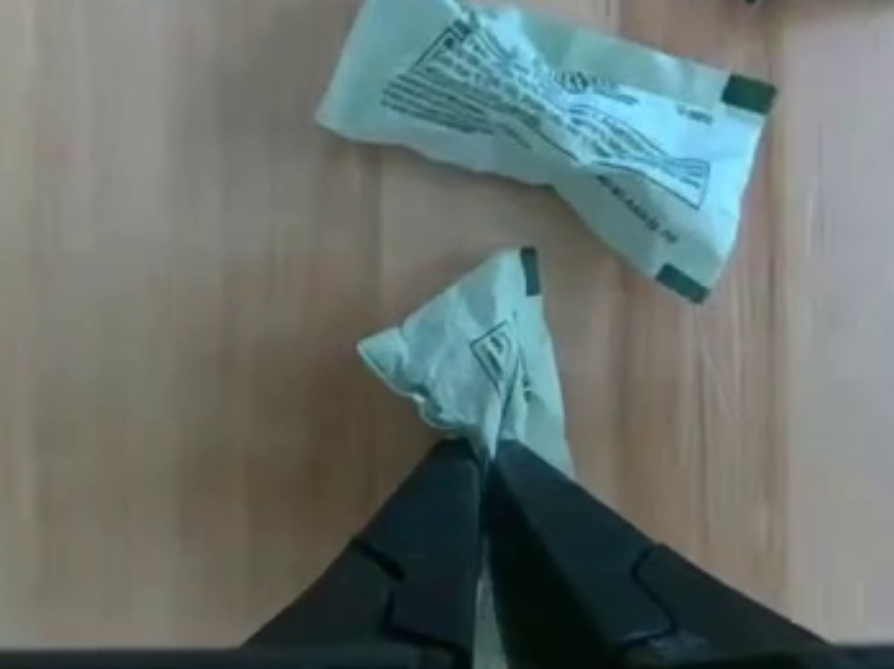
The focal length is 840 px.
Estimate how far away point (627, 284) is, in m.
0.114
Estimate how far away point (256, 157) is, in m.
0.108
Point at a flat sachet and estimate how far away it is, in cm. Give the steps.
Location: (553, 105)
Endpoints: (349, 35), (741, 197)
Size in the image = sqrt((741 - 349)**2 + (197 - 35)**2) = 424 px
True size ~ 5.3 cm
Distance = focal length * true size / size in the image = 840 * 5.3 / 424 = 10.5 cm
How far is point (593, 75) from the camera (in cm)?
10.6
